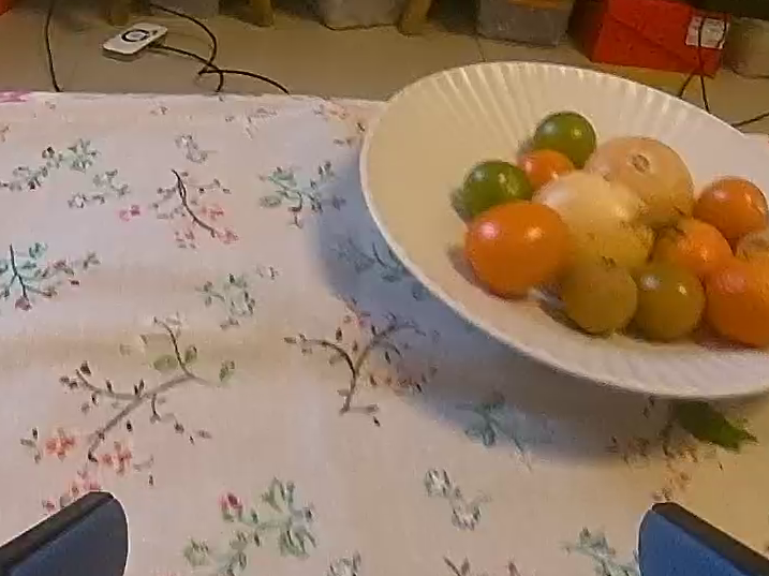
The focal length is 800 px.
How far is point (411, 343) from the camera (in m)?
0.291
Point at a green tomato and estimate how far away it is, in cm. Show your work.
Position in the image: (493, 185)
Edges: (458, 197), (525, 174)
Apparent size = sqrt((525 - 458)**2 + (197 - 174)**2) = 71 px
True size ~ 2.8 cm
Depth = focal length * true size / apparent size = 800 * 2.8 / 71 = 31.5 cm
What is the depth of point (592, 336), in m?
0.278
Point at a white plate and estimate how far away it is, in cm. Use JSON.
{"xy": [463, 117], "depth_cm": 35.1}
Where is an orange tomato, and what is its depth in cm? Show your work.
Position in the image: (517, 248)
Edges: (497, 206), (540, 287)
Apparent size = sqrt((540 - 497)**2 + (287 - 206)**2) = 92 px
True size ~ 3.2 cm
Depth = focal length * true size / apparent size = 800 * 3.2 / 92 = 27.8 cm
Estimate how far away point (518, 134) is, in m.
0.361
